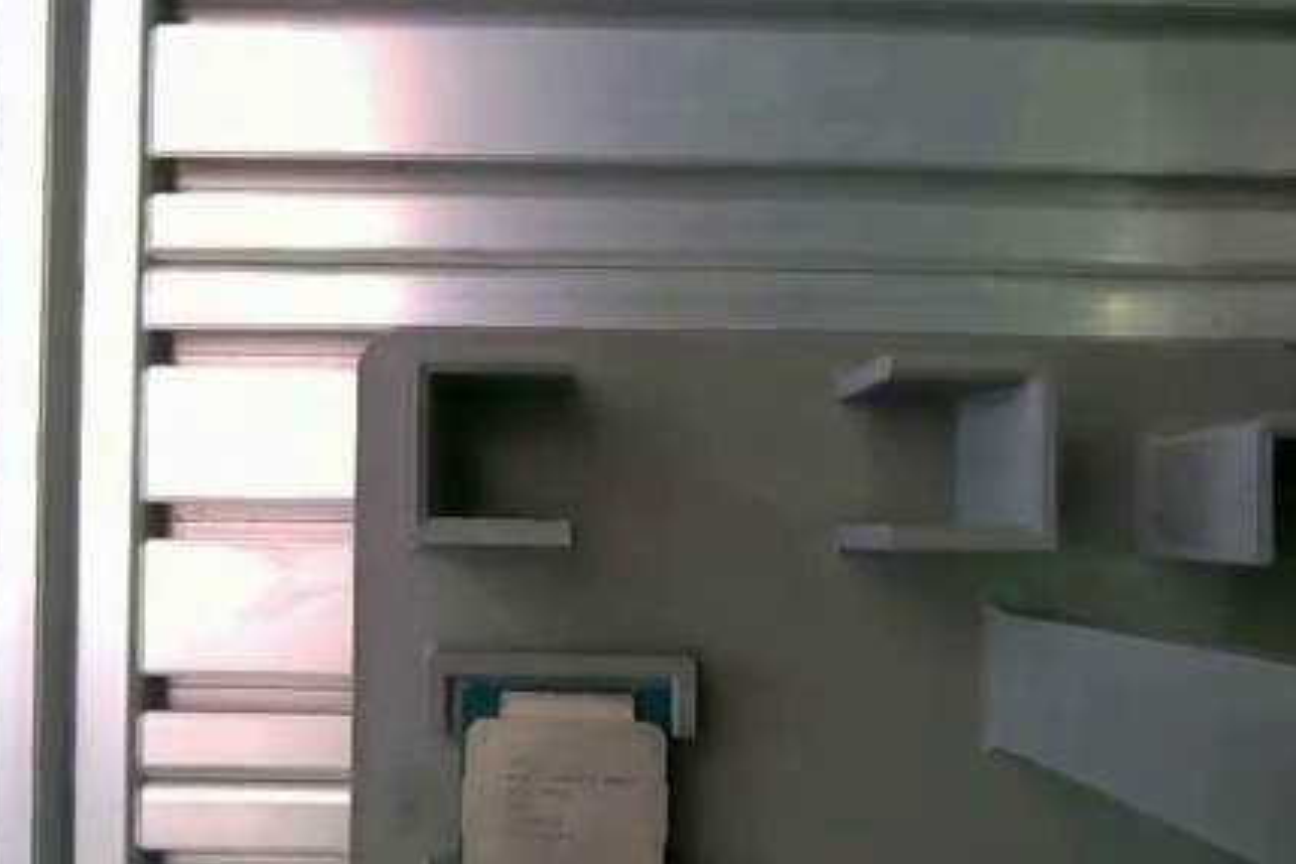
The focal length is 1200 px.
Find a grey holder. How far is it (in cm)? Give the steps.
Location: (1270, 487)
Edges: (1273, 418), (1273, 563)
Apparent span = 563 − 418 = 145 px
Actual span ≈ 2.8 cm
Depth = focal length × actual span / apparent span = 1200 × 2.8 / 145 = 23.2 cm
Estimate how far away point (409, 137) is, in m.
0.28
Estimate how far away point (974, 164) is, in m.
0.28
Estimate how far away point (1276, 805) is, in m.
0.16
